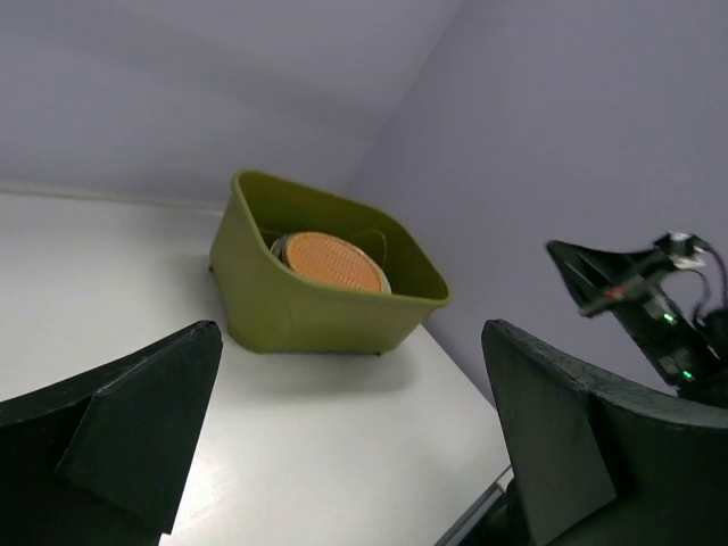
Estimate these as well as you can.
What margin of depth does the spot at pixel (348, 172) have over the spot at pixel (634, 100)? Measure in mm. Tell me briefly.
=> Something like 360 mm.
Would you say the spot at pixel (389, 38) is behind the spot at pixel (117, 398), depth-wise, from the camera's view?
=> yes
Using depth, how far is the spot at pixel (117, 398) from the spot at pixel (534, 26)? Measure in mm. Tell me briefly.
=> About 969 mm apart.
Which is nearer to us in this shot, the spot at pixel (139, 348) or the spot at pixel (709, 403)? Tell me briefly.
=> The spot at pixel (709, 403) is closest.
